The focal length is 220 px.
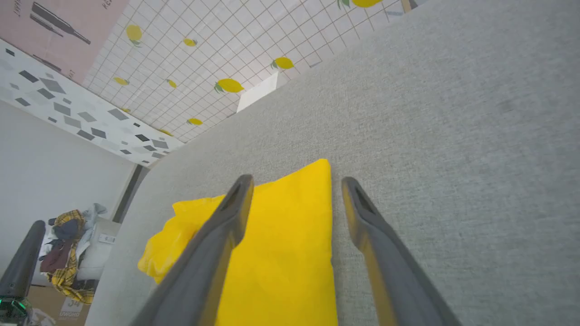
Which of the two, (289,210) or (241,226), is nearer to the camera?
(241,226)

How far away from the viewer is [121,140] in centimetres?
135.1

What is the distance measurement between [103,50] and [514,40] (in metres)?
1.166

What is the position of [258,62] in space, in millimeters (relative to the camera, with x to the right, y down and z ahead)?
(-122, -380, 845)

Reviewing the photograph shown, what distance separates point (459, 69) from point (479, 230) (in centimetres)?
12.4

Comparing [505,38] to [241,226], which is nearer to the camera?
[241,226]

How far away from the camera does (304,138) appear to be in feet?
0.790

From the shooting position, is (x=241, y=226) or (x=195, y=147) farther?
(x=195, y=147)

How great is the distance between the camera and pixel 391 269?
0.207 feet

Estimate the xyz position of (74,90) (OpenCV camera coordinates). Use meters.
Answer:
(-1.025, -0.339, 1.014)

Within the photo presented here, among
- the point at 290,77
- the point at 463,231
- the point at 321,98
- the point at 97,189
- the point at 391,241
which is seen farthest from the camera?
the point at 97,189

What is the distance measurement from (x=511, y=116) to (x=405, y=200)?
3.18 inches

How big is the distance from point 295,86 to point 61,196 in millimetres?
1824

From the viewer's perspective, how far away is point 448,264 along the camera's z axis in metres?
0.119

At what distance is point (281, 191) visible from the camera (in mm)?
205

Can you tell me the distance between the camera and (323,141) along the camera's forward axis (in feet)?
0.725

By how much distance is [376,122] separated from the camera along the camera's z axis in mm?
193

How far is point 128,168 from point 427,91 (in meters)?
2.051

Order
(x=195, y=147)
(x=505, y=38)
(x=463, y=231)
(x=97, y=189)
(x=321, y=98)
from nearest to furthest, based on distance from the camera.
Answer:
(x=463, y=231) < (x=505, y=38) < (x=321, y=98) < (x=195, y=147) < (x=97, y=189)

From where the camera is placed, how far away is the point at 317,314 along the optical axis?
142mm

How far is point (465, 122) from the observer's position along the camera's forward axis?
147 millimetres

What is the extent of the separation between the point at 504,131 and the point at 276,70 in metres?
0.834

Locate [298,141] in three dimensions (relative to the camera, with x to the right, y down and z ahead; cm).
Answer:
(0.9, -2.3, 24.4)
